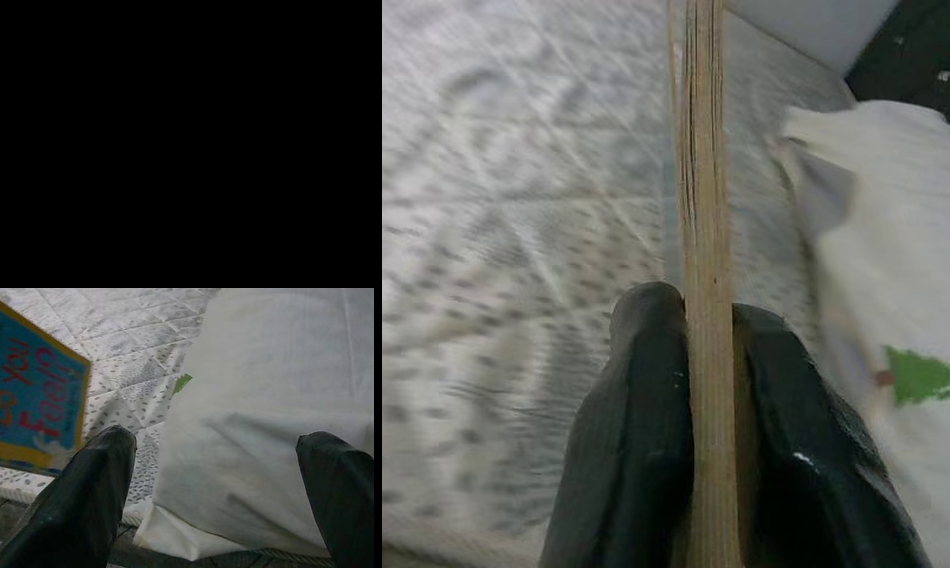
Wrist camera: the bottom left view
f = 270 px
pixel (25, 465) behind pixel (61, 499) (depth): 0.225 metres
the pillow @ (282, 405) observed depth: 0.190 metres
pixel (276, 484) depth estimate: 0.191 metres
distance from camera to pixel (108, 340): 0.556 metres
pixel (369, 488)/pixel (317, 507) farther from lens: Pixel (317, 507)
